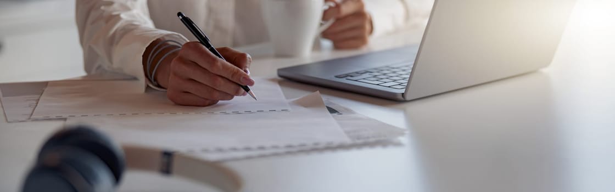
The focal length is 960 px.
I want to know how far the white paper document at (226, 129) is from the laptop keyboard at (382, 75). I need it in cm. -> My estimate is 31.1 cm.
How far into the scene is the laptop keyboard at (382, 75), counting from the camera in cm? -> I'd say 122.4 cm.
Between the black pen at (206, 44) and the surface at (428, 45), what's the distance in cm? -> Approximately 26.0 cm.
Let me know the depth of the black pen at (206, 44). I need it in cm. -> I'd say 112.8 cm.
